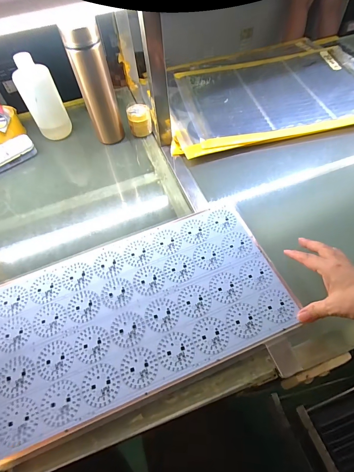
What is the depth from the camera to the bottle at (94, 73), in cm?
55.0
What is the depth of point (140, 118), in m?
0.605
